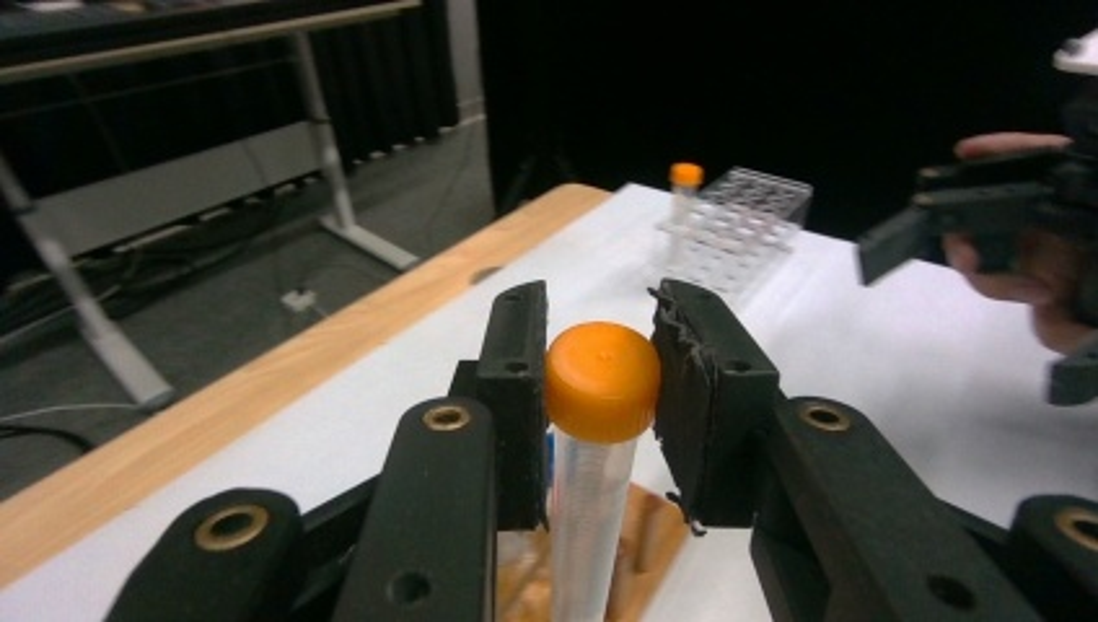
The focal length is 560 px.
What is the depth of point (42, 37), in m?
0.959
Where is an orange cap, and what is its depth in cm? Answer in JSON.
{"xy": [599, 358], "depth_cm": 9.0}
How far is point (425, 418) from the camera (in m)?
0.070
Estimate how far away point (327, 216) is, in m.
1.977
